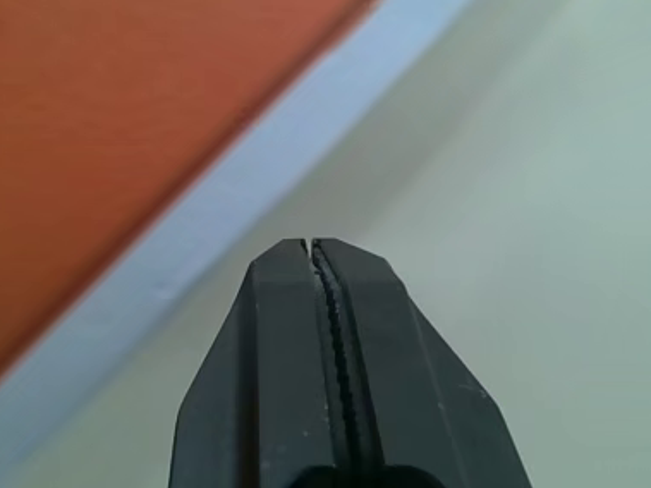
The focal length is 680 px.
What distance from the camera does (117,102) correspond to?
3.54 inches

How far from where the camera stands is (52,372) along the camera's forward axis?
0.264ft

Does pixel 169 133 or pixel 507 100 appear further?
pixel 507 100

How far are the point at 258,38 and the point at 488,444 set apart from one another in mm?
62

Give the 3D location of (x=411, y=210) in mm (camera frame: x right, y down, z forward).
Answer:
(16, -7, 135)

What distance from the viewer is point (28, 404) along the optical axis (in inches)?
3.15

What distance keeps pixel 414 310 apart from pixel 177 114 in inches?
1.63

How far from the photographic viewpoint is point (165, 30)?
3.68 inches

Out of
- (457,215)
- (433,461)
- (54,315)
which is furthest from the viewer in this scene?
(457,215)

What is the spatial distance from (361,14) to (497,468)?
6.8cm

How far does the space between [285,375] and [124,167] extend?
0.132ft

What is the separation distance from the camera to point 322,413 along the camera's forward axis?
0.207ft

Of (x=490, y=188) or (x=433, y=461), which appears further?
(x=490, y=188)

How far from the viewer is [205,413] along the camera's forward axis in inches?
2.59

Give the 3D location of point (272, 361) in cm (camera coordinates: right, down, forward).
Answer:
(-0.5, 1.1, 6.7)

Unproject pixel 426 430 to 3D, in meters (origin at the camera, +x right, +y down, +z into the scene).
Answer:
(0.009, 0.017, 0.064)

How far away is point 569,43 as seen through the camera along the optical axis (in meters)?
0.152

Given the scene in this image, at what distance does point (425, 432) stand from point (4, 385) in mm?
51

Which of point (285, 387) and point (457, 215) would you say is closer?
point (285, 387)

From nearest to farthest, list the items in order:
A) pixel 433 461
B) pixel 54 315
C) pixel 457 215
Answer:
1. pixel 433 461
2. pixel 54 315
3. pixel 457 215

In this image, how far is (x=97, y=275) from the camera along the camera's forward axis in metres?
0.087

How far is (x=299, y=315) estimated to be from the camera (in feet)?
0.240

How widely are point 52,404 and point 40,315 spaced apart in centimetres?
1.2
